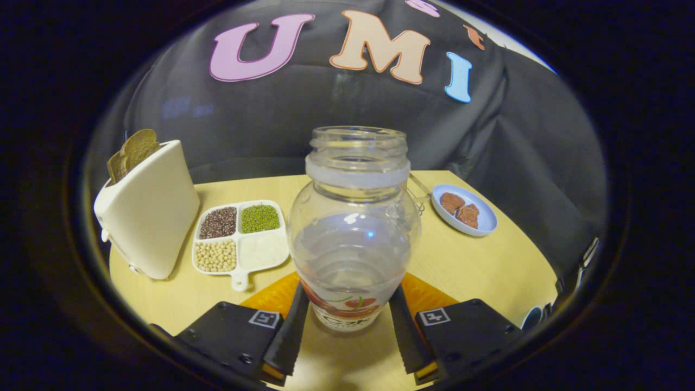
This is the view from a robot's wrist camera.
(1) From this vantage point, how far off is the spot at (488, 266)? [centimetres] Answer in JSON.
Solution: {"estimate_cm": 25.9}
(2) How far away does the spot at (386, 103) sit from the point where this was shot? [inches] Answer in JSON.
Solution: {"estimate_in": 18.5}
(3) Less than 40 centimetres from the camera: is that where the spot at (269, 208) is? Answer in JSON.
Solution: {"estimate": true}
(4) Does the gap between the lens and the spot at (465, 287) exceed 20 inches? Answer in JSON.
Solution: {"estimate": false}
